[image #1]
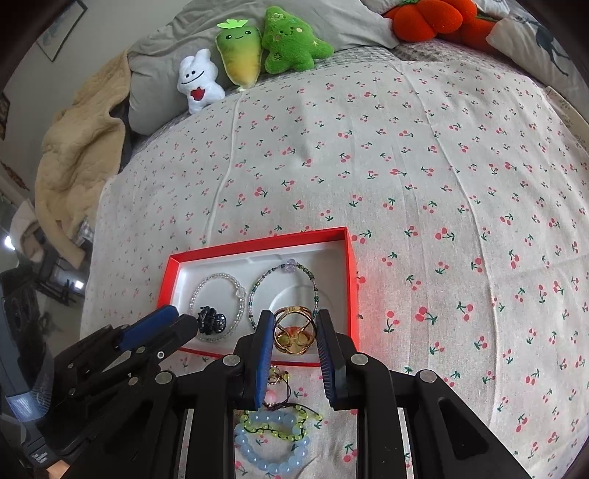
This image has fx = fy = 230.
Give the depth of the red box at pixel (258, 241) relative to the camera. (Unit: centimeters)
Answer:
17.6 cm.
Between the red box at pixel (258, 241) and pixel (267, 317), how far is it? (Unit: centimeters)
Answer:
8.2 cm.
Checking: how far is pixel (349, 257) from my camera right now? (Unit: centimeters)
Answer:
14.5 cm.
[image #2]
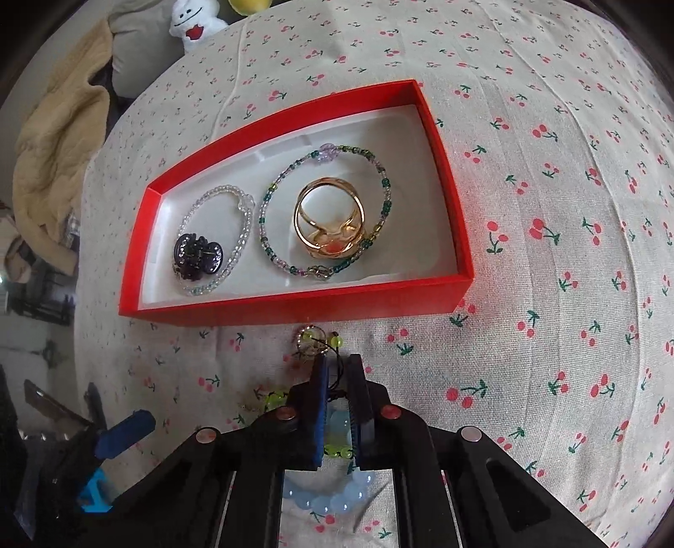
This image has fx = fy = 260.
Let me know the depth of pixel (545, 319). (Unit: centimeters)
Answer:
9.2 cm.
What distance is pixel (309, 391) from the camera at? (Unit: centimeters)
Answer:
9.2 cm.
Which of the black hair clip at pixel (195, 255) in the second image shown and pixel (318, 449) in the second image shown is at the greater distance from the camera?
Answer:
The black hair clip at pixel (195, 255) in the second image shown.
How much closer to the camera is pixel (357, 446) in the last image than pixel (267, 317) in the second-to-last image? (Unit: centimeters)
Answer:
3.9 cm.
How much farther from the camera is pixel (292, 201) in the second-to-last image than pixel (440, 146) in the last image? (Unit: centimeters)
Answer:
16.7 cm.
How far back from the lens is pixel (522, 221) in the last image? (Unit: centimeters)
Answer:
10.4 cm.
